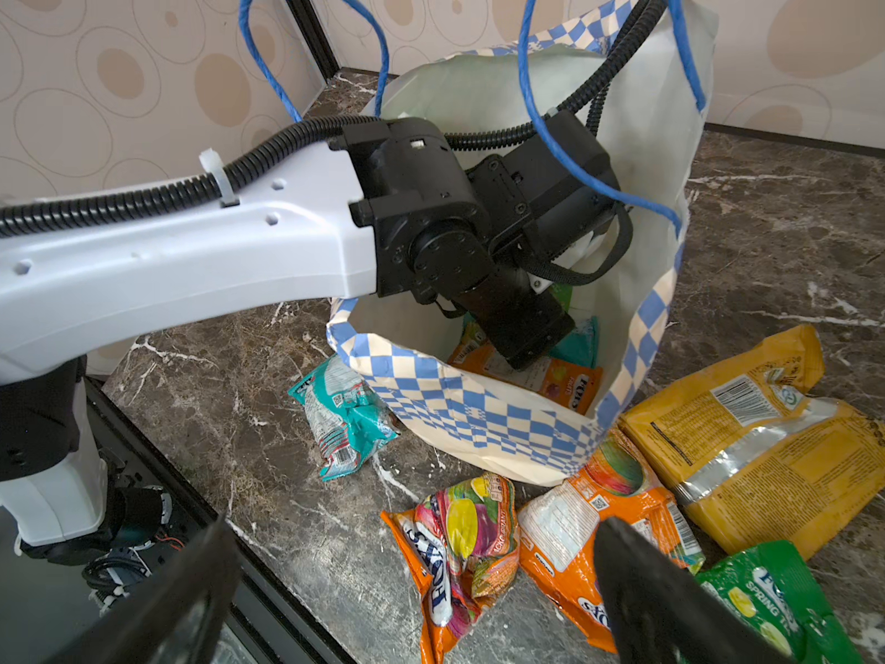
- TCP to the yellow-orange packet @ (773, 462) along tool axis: 17.1 cm
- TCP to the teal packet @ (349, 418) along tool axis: 25.3 cm
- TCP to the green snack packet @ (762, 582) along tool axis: 10.6 cm
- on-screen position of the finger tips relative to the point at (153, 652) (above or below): above
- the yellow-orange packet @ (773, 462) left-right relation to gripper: right
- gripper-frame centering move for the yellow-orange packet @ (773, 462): right by 29.7 cm / down by 14.3 cm
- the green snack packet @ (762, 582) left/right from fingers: right by 25.3 cm
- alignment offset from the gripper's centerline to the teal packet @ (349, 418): left by 7.3 cm / down by 16.9 cm
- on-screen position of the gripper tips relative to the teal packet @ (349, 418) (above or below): below
